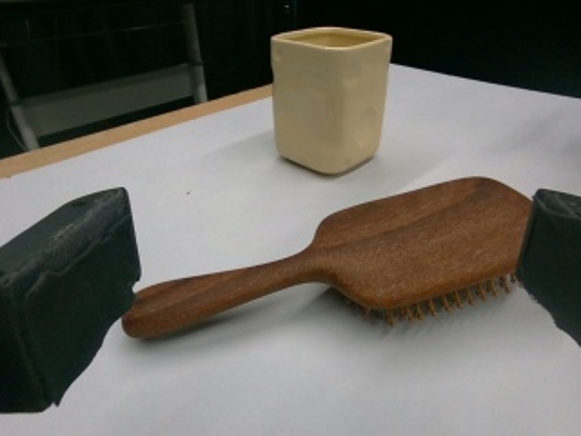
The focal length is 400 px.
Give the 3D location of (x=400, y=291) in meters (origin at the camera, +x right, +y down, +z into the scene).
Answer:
(0.053, 0.036, 0.190)

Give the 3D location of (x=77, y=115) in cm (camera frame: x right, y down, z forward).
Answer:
(-83.7, -40.3, 156.3)

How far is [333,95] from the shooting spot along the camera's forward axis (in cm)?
30.7

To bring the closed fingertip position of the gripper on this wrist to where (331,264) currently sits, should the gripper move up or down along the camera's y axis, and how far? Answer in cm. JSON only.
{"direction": "down", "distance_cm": 2.9}

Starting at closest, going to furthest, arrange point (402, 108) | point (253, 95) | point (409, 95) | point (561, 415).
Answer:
point (561, 415), point (402, 108), point (409, 95), point (253, 95)

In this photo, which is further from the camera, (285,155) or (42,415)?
(285,155)

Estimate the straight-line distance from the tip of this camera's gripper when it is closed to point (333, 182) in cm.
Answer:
24.4

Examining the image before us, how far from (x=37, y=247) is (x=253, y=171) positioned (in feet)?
1.005

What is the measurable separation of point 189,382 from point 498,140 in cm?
39.2

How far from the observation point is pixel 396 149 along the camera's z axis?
15.89 inches

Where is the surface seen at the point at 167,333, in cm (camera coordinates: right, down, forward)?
(-6.6, 6.2, 21.3)

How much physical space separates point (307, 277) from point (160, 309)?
0.252 ft

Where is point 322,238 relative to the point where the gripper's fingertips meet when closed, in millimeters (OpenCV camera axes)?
(10, 16, 117)

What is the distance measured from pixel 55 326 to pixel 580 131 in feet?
1.749

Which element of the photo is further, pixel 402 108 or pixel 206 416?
pixel 402 108

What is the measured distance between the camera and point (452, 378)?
18.8 centimetres

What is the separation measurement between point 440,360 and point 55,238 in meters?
0.186

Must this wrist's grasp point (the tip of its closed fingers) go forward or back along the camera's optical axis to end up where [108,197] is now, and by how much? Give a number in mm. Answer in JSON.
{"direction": "back", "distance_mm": 26}

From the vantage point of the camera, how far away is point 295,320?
220mm

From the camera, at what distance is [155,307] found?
0.202 meters

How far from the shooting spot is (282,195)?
1.089 ft

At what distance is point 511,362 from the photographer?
194mm

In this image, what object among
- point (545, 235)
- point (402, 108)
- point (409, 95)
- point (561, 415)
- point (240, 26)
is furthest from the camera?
point (240, 26)

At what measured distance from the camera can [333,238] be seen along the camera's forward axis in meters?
0.221

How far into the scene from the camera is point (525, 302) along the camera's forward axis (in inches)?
8.97

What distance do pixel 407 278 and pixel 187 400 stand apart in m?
0.118

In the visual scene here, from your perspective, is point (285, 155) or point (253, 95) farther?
point (253, 95)
